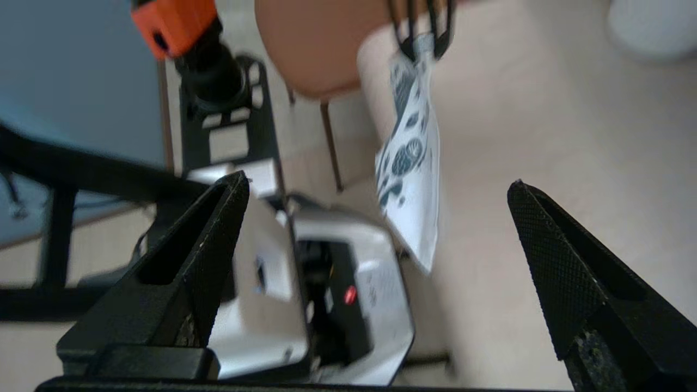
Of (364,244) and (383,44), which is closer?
(383,44)

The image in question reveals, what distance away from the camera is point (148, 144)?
1.193 meters

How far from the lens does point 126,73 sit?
3.766ft

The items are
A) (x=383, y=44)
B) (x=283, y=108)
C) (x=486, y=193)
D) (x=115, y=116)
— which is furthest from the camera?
(x=283, y=108)

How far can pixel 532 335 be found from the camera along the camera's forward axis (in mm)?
270

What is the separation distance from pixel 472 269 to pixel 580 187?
4.85 inches

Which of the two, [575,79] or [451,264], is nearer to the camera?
[451,264]

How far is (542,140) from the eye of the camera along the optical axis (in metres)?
0.331

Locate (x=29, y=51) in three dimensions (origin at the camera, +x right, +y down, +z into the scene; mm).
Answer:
(-731, -328, 797)

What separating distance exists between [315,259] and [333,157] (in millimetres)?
316

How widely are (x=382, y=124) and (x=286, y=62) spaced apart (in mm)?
519

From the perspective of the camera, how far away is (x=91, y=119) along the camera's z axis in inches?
37.40

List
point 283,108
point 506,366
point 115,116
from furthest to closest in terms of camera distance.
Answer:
point 283,108 > point 115,116 > point 506,366

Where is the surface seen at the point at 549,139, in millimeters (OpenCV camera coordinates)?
(190, -54, 331)

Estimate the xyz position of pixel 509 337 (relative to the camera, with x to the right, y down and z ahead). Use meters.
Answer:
(0.125, 0.110, 0.272)

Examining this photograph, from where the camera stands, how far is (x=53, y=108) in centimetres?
83.6

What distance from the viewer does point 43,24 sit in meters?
0.857

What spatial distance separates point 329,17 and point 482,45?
1.808 feet

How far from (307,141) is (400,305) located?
776mm

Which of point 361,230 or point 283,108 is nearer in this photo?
point 361,230

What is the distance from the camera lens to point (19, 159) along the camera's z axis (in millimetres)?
199

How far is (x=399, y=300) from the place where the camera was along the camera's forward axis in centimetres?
69.5

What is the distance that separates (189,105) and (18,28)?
55.3 centimetres
